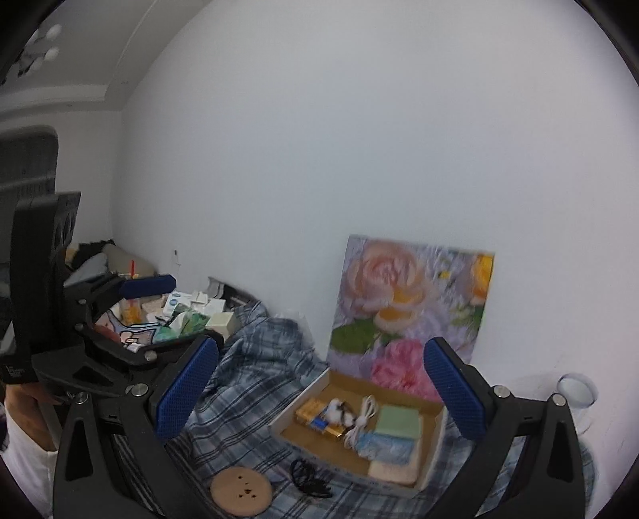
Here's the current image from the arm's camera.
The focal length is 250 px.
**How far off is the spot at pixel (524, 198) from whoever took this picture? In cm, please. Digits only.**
31.0

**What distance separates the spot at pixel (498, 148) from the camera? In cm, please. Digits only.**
31.8

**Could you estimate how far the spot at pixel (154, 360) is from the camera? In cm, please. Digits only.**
10.7

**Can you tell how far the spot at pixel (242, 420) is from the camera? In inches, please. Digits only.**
13.9

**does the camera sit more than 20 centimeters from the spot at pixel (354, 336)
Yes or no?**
yes

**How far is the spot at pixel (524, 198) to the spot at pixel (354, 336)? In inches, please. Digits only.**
17.2

